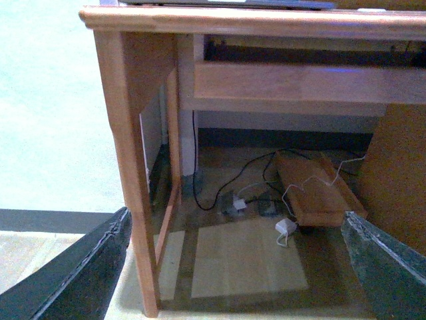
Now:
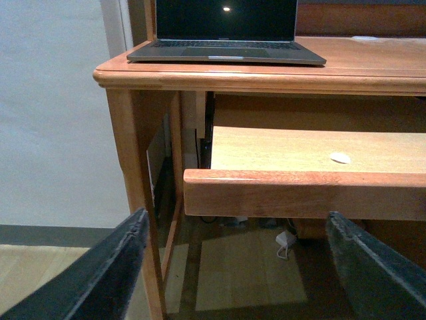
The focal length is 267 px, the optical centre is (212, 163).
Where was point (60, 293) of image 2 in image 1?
on the gripper
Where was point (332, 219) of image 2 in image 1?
on the gripper
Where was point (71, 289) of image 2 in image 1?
on the gripper
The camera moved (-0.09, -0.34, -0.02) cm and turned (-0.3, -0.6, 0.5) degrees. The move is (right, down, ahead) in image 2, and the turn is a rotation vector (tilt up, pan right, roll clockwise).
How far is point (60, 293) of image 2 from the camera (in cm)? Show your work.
In image 1: it moves with the camera, so can't triangulate
Depth: about 5.9 cm
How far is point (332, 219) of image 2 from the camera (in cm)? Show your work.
In image 1: it moves with the camera, so can't triangulate
Depth: about 9.7 cm
